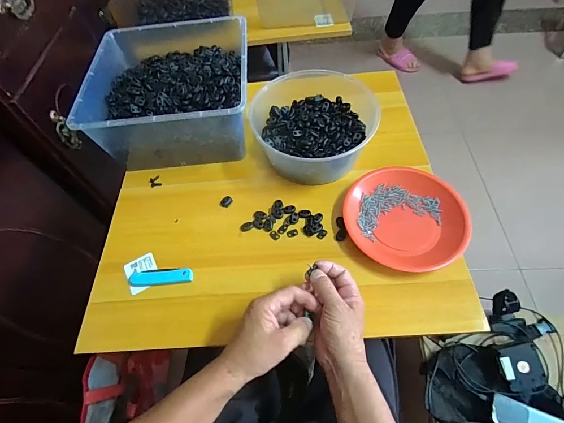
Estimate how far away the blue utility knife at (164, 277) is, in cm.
50.8
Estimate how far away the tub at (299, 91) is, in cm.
59.7
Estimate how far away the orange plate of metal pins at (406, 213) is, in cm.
52.3
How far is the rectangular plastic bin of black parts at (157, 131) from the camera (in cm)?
64.9
